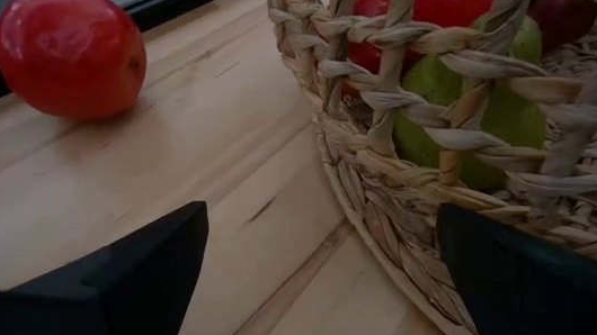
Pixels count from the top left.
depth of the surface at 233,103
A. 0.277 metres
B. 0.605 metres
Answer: A
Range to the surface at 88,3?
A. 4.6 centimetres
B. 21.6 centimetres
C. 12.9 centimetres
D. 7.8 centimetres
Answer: B
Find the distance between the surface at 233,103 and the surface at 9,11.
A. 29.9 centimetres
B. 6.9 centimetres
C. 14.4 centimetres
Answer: C
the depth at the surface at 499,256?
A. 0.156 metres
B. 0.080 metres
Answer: B
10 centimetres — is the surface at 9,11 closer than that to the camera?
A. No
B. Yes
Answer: A
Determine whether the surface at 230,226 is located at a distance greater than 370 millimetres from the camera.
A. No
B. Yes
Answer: A
